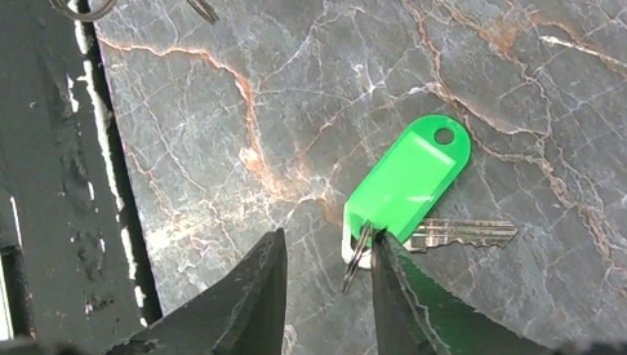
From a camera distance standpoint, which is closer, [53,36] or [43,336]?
[43,336]

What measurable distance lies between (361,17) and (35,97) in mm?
123

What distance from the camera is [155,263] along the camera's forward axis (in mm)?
187

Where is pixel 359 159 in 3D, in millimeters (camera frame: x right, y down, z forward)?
(15, -6, 182)

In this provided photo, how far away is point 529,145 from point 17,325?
17.9 cm

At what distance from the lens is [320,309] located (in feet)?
0.569

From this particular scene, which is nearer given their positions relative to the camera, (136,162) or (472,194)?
(472,194)

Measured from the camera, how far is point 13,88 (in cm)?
21.1

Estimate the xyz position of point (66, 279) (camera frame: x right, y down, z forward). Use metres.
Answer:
(-0.084, 0.035, 0.191)

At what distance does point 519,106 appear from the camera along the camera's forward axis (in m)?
0.175

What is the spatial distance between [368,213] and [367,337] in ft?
0.124

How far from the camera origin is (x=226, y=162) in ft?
0.624

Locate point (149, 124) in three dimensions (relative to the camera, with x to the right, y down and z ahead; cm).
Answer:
(-5.8, -1.9, 19.9)

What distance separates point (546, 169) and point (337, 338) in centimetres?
8.3

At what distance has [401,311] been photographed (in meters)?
0.090

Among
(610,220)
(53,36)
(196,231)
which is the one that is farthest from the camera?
(53,36)

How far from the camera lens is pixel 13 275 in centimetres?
19.5

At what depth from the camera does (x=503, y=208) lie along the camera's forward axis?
16.9 centimetres

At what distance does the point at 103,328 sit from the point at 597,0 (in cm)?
19.4

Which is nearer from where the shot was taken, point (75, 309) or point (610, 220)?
point (610, 220)

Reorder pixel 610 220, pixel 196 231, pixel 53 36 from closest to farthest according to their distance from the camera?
pixel 610 220 < pixel 196 231 < pixel 53 36

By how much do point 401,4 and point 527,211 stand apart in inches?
3.19

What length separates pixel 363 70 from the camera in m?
0.188
